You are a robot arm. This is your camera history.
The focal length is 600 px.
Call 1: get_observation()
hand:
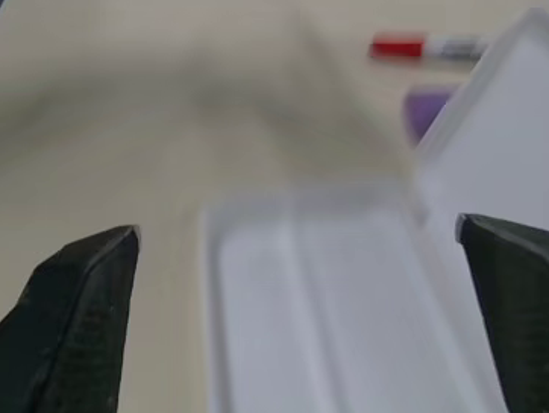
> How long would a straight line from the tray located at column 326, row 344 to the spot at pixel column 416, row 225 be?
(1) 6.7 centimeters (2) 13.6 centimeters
1
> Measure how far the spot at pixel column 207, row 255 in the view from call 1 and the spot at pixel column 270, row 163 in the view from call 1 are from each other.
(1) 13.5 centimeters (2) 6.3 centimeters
2
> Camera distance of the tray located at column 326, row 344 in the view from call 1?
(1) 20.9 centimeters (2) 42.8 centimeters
1
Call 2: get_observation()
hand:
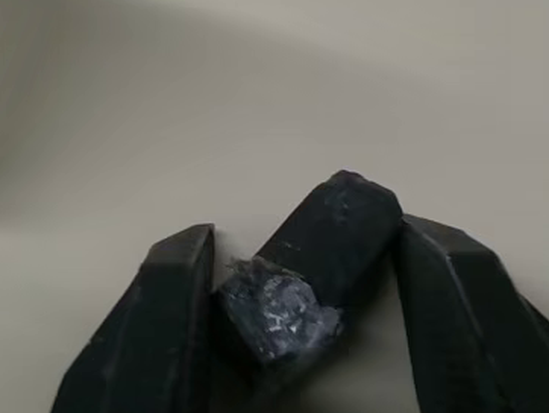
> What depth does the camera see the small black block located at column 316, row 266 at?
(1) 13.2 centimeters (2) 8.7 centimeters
2
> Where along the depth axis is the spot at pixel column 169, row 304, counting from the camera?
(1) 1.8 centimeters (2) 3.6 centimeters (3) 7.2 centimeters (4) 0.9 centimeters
3
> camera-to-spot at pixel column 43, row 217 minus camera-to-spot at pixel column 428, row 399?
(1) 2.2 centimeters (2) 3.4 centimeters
2
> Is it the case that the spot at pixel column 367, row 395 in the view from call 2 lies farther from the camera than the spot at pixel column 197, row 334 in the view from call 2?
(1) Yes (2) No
1
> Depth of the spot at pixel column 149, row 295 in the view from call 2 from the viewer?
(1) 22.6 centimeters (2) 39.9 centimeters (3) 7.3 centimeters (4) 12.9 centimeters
3
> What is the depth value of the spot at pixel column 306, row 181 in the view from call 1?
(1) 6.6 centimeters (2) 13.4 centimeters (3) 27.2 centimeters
3
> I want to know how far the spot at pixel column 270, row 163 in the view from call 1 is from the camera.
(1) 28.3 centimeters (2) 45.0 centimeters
1
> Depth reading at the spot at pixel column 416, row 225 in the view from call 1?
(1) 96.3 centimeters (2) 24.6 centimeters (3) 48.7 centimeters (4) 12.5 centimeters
2
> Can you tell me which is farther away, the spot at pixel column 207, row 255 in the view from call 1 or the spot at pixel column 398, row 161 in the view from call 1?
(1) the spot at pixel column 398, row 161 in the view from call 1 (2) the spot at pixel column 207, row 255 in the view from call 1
1
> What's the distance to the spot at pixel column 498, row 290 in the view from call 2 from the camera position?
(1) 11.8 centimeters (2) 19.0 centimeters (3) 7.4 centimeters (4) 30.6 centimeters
3
